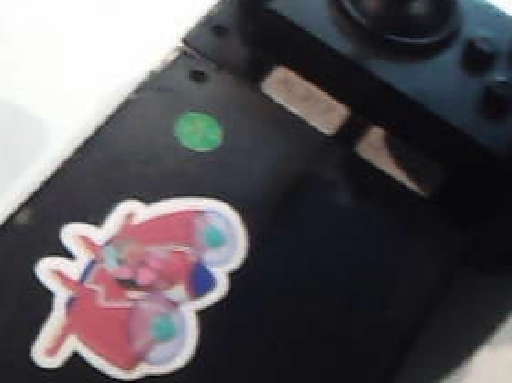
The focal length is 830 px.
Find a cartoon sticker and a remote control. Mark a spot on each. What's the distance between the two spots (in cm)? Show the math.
Cartoon sticker: at (134, 283), depth ≈ 16.0 cm
Remote control: at (138, 347), depth ≈ 15.4 cm
Difference across the image ≈ 1.2 cm
Depth difference = 16.0 - 15.4 = 0.6 cm
Total distance = sqrt(difference across the image^2 + depth difference^2) = sqrt(1.2^2 + 0.6^2) = 1.3 cm
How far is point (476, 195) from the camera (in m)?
0.184
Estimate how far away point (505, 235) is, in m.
0.182
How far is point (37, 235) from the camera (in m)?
0.161
